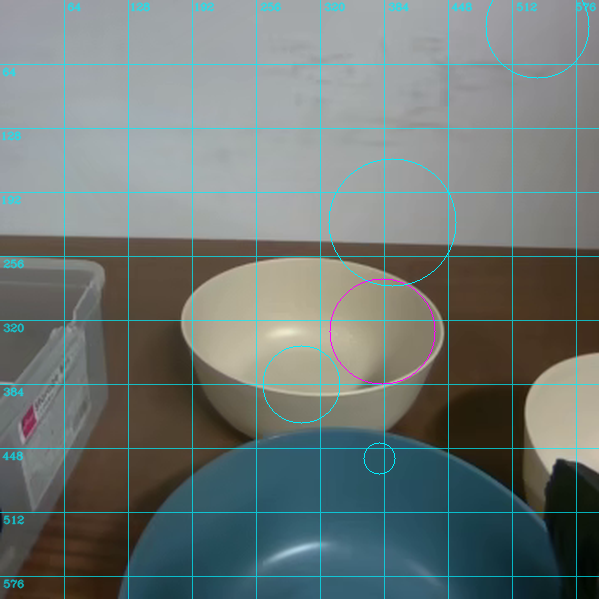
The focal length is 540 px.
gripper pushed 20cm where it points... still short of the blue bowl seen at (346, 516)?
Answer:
No.
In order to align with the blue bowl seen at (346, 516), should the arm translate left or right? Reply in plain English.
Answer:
Should be right.
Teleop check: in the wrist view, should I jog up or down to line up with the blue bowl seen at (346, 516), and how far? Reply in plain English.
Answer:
Approximately 13.6cm down.
